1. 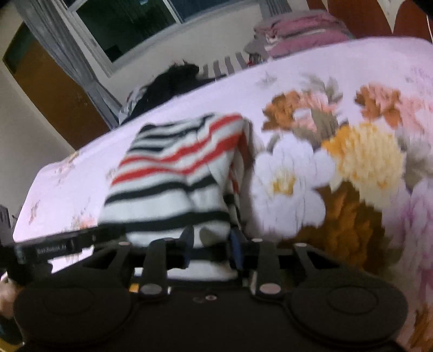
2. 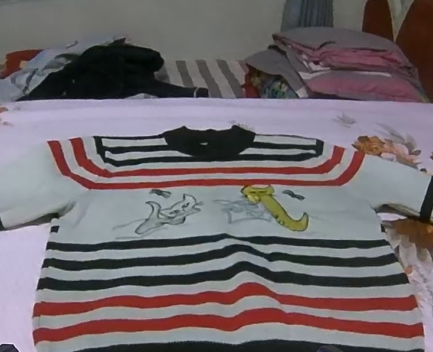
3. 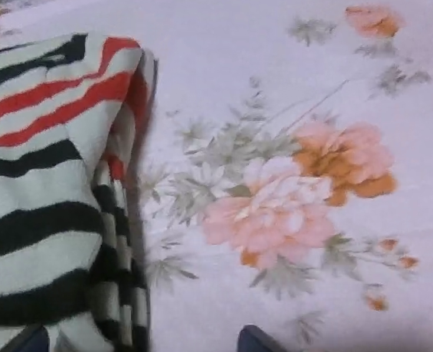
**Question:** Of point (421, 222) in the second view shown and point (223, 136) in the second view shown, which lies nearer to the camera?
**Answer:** point (421, 222) in the second view shown

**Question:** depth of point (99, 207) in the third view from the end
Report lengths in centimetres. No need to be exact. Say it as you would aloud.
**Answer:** thirty-eight centimetres

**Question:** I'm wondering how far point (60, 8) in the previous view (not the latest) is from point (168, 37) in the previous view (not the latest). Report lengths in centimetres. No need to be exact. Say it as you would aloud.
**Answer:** fifty-seven centimetres

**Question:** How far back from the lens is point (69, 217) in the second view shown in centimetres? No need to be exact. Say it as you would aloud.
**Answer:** fifty-six centimetres

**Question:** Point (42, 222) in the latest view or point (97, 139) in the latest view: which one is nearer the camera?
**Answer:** point (42, 222) in the latest view

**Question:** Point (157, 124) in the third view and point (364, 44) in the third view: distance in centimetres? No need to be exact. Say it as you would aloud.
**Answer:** eighteen centimetres

